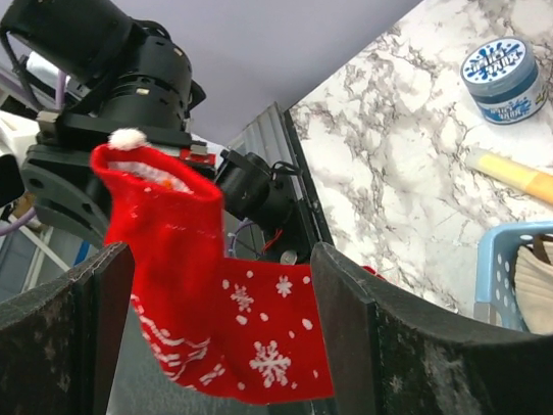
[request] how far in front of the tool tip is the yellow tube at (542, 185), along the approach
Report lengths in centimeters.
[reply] 16.7 cm from the fingertips.
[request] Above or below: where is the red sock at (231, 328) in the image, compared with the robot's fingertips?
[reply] In the image, the red sock at (231, 328) is below the robot's fingertips.
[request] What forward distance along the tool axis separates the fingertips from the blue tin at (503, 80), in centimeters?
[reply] Around 26.7 cm forward.
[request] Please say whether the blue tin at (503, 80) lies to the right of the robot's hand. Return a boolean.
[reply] true
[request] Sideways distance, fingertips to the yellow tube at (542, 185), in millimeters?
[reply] About 296 mm to the right.
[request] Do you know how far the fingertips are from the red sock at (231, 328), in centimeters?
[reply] About 6.6 cm from the red sock at (231, 328).
